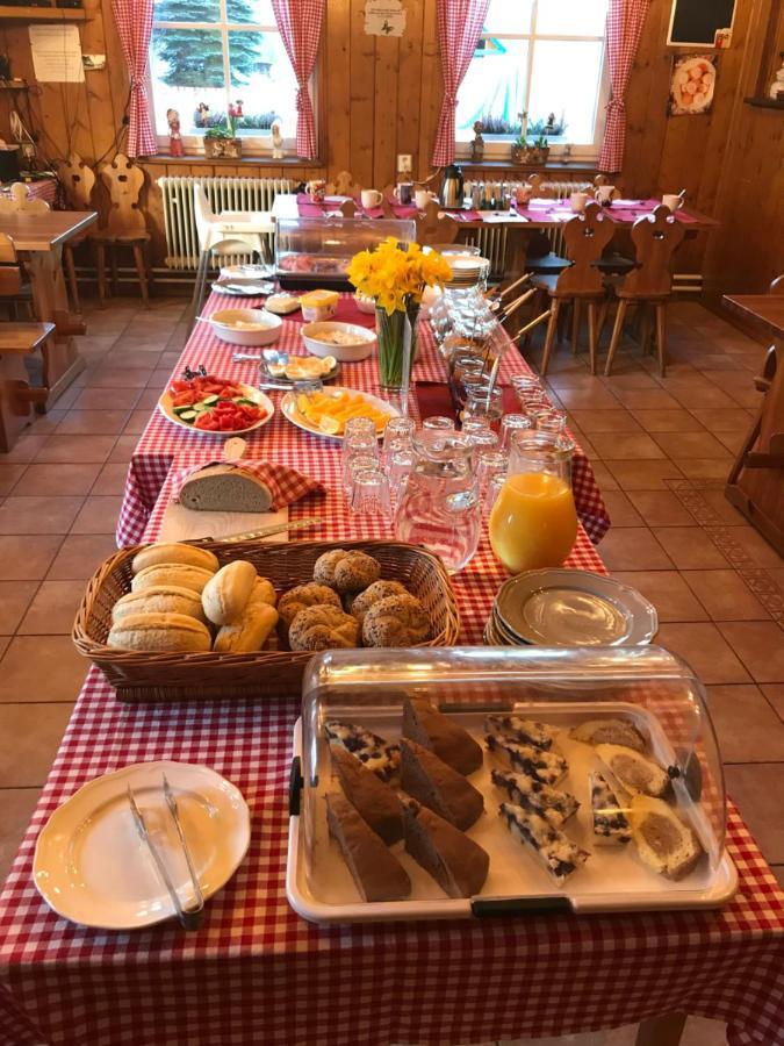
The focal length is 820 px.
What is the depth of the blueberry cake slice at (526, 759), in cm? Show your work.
Endpoints: (485, 741), (568, 770)
True size ≈ 10.4 cm
Size in the image = √((568 − 485)² + (770 − 741)²) = 88 px
Distance = focal length × true size ÷ size in the image = 820 × 10.4 ÷ 88 = 96.9 cm
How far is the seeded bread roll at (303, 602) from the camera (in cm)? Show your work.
Endpoints: (279, 621), (336, 593)
True size ≈ 9.2 cm
Size in the image = √((336 − 279)² + (621 − 593)²) = 64 px
Distance = focal length × true size ÷ size in the image = 820 × 9.2 ÷ 64 = 117.9 cm
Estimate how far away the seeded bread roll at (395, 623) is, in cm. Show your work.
Endpoints: (360, 623), (430, 623)
True size ≈ 9.4 cm
Size in the image = 430 − 360 = 70 px
Distance = focal length × true size ÷ size in the image = 820 × 9.4 ÷ 70 = 110.1 cm
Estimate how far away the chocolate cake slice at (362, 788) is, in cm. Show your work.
Endpoints: (329, 745), (402, 834)
True size ≈ 12.7 cm
Size in the image = √((402 − 329)² + (834 − 745)²) = 115 px
Distance = focal length × true size ÷ size in the image = 820 × 12.7 ÷ 115 = 90.6 cm
